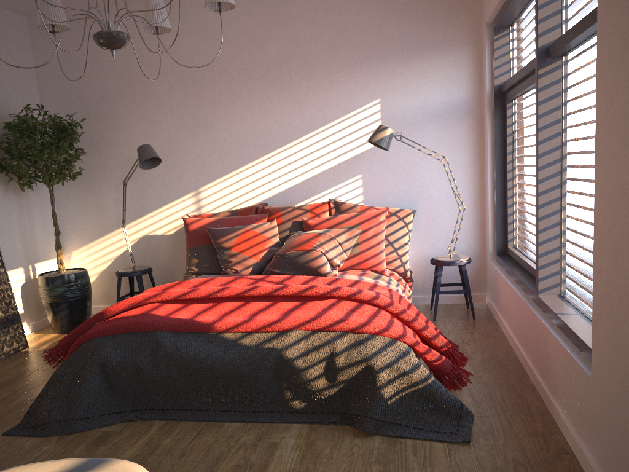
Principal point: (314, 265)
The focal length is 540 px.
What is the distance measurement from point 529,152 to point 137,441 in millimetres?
3100

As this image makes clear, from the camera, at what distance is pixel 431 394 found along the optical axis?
2676 mm

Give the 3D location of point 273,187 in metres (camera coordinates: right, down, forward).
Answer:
(-0.38, -0.73, 5.07)

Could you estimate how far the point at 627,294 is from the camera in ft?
5.72

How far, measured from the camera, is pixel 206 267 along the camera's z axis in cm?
448

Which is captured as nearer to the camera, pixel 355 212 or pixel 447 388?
pixel 447 388

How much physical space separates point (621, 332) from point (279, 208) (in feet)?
11.1

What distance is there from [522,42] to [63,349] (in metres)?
3.74

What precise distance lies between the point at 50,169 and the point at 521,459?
4196 mm

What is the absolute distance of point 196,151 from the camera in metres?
5.13

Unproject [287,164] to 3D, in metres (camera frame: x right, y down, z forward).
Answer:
(-0.25, -0.94, 5.01)

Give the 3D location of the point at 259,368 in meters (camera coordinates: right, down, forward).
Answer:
(-0.29, 0.54, 2.87)

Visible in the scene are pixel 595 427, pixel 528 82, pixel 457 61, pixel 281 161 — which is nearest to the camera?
pixel 595 427

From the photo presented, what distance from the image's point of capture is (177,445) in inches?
106

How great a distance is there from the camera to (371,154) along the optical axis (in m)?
4.87

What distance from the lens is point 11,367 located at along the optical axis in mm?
4073

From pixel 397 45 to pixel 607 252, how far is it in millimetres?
3344

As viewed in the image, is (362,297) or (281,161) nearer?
(362,297)

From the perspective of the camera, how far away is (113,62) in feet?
16.7

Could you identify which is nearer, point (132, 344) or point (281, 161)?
point (132, 344)

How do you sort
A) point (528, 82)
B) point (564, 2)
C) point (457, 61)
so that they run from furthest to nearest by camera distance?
point (457, 61)
point (528, 82)
point (564, 2)

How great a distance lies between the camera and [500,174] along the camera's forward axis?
4.49 meters

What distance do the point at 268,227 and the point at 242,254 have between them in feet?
1.30
